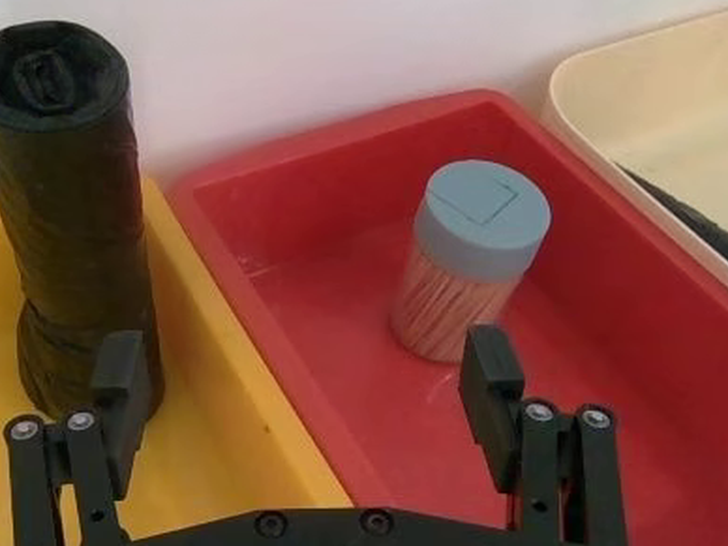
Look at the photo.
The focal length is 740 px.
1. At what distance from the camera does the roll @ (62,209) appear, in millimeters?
Roughly 191 mm.
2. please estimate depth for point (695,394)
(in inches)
12.7 in.
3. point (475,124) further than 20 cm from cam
yes
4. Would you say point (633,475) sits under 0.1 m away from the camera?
no
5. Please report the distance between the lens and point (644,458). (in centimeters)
I'd say 33.0 cm.
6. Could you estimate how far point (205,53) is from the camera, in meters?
Depth: 0.283 m.
